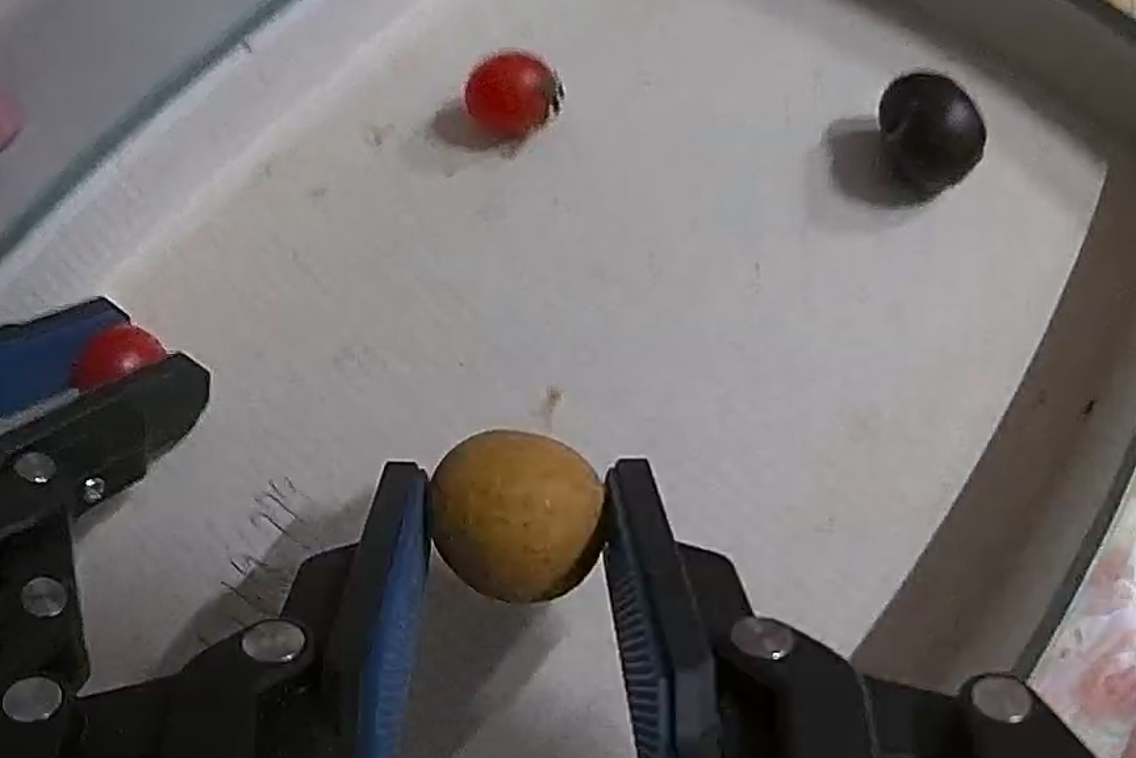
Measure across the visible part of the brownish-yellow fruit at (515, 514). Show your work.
Actual size ≈ 2.5 cm
Endpoints: (508, 602), (522, 432)
Size in the image = √((522 - 508)² + (602 - 432)²) = 171 px
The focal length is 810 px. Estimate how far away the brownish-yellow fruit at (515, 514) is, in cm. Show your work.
Depth = focal length · actual size / size in the image = 810 · 2.5 / 171 = 11.8 cm
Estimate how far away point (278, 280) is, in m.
0.184
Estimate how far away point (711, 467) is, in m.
0.147
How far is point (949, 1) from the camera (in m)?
0.185
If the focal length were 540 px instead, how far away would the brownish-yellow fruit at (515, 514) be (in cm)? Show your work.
Depth = focal length · actual size / size in the image = 540 · 2.5 / 171 = 7.9 cm
